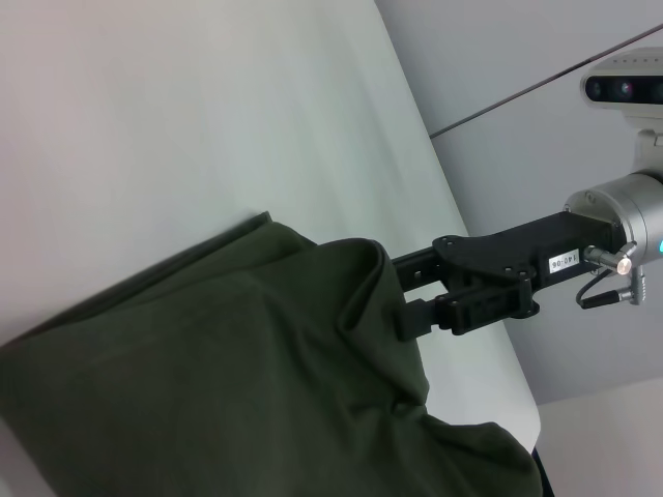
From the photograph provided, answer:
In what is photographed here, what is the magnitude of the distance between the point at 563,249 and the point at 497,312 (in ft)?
0.210

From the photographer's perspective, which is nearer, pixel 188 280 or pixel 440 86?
pixel 188 280

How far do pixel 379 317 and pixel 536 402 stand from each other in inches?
20.42

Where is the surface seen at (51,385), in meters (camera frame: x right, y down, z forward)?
(-0.099, 0.048, 0.230)

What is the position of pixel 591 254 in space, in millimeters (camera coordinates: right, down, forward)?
(169, 1, 404)

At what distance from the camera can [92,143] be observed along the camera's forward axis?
1.029ft

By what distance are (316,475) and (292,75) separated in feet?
1.103

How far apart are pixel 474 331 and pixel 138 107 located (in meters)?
0.466

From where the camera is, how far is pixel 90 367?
0.244 metres

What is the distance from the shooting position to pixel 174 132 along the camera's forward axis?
0.370m

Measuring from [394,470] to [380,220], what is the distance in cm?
26.5

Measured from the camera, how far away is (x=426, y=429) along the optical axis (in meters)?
0.405

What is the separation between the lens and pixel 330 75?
0.604 metres

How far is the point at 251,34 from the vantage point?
495 mm

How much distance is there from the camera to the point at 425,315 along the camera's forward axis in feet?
1.265

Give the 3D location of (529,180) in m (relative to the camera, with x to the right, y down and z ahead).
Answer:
(0.255, -0.090, 0.788)

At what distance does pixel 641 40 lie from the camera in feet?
2.321

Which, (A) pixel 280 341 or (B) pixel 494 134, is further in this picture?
(B) pixel 494 134

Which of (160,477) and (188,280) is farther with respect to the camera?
(188,280)

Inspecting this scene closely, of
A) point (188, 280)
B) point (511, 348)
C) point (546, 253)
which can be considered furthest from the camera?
point (511, 348)

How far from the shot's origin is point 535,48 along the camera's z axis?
75.6cm

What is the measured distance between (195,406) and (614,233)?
289 mm

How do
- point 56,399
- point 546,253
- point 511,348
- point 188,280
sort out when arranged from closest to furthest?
1. point 56,399
2. point 188,280
3. point 546,253
4. point 511,348
